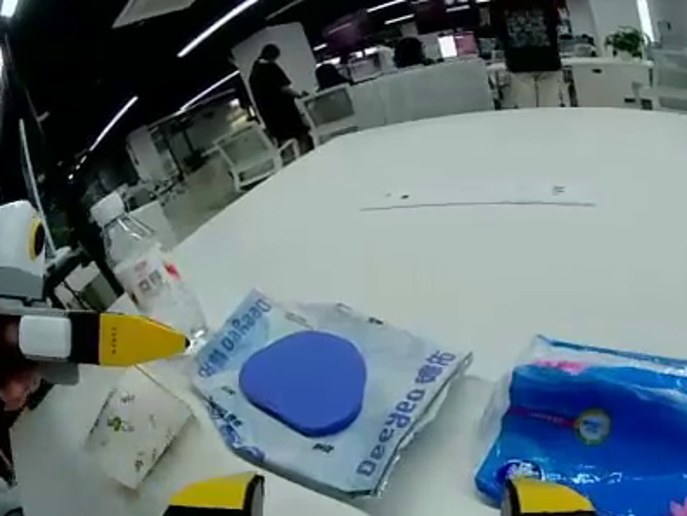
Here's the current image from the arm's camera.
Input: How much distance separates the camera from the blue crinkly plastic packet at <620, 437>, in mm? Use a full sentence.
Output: The distance between the lens and the blue crinkly plastic packet at <620, 437> is 115 mm.
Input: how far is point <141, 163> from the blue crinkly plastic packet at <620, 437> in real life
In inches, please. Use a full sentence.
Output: The direct distance between the blue crinkly plastic packet at <620, 437> and point <141, 163> works out to 229.9 in.
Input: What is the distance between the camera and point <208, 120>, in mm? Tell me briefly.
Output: Point <208, 120> has a depth from the camera of 5067 mm.
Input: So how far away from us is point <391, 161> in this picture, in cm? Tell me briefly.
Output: The camera is separated from point <391, 161> by 66.2 cm.
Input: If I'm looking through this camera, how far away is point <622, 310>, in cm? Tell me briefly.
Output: Point <622, 310> has a depth from the camera of 19.3 cm.
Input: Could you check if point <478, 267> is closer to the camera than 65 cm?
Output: yes
